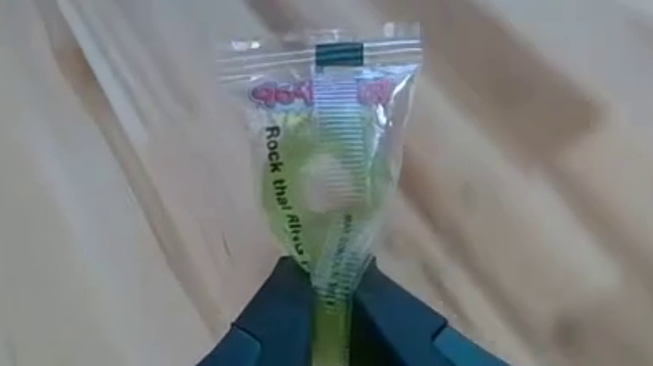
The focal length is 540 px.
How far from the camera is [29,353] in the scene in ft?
0.729

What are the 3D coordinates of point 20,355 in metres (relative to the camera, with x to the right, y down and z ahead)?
(-0.133, 0.075, 0.222)

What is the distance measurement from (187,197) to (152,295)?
0.046 metres

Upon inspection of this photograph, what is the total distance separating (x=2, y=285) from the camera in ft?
0.781

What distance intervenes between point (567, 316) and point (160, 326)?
0.510ft

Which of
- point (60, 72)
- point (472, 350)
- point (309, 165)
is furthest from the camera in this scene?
point (60, 72)

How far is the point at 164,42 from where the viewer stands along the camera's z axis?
11.13 inches

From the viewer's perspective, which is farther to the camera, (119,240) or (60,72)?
(60,72)

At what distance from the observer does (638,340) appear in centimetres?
19.2

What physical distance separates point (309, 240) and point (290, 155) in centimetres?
1.6

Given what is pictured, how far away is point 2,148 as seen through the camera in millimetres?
271

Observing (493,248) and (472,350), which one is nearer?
(472,350)

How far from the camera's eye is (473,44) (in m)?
0.252

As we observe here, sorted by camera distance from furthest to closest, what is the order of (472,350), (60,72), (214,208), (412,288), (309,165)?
(60,72), (214,208), (412,288), (309,165), (472,350)

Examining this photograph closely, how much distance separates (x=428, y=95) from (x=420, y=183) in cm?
4.3

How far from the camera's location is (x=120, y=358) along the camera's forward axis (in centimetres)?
21.6

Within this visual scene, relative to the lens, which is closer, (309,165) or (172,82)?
(309,165)

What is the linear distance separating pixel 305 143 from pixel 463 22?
182mm

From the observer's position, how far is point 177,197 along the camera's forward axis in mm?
243

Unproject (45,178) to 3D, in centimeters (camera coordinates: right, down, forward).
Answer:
(-14.1, -0.2, 25.9)

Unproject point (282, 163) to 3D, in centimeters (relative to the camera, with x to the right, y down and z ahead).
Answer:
(-0.8, -0.4, 10.1)

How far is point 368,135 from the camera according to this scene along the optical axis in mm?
102

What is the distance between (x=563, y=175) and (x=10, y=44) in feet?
0.985
